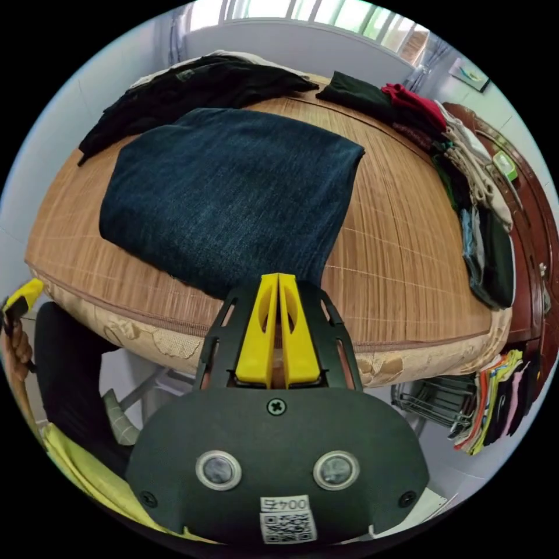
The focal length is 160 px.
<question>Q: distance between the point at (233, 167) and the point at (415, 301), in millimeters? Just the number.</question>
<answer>452</answer>
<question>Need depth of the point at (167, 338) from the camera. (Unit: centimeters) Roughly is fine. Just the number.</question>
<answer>23</answer>
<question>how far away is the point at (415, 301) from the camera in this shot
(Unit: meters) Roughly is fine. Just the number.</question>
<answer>0.29</answer>
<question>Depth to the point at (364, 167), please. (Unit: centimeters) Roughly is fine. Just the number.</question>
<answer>37</answer>
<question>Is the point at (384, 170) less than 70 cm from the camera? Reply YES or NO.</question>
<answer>YES</answer>
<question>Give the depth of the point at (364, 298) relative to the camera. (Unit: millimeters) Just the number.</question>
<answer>276</answer>
